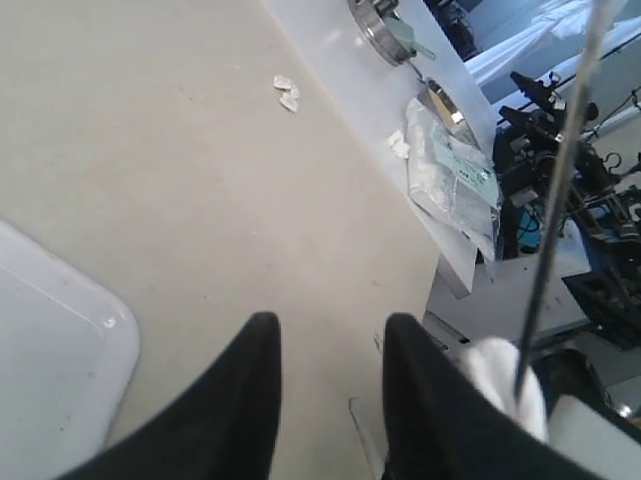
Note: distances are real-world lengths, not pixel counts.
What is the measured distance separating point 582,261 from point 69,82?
153.3cm

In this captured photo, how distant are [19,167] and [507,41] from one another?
3.584 meters

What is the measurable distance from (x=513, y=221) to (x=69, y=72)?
1.338 m

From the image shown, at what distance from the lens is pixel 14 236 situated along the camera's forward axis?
333mm

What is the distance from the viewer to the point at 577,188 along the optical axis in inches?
56.11

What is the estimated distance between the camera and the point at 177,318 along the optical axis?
16.11 inches

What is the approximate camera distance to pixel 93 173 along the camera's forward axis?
41.5 cm

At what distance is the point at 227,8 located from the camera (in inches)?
29.02

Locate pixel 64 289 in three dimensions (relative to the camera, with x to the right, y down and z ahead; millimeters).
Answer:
(-154, 30, 344)

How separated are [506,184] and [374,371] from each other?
103.3cm

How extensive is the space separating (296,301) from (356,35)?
2.625 feet

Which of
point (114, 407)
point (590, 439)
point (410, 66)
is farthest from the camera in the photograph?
point (410, 66)

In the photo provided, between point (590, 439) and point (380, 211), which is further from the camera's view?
point (380, 211)

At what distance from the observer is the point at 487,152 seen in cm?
163.6

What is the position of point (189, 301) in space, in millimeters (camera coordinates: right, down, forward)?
(-98, 46, 426)

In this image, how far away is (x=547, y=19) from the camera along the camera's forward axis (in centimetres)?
338.3

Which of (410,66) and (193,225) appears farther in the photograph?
(410,66)

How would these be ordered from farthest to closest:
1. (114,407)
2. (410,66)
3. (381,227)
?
(410,66) > (381,227) > (114,407)

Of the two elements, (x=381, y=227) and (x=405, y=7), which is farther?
(x=405, y=7)

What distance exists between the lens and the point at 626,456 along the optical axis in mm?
175

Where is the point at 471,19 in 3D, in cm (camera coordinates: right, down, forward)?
(151.9, -222.4, 551.5)

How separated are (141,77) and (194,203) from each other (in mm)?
135

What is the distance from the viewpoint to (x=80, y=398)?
32.3cm
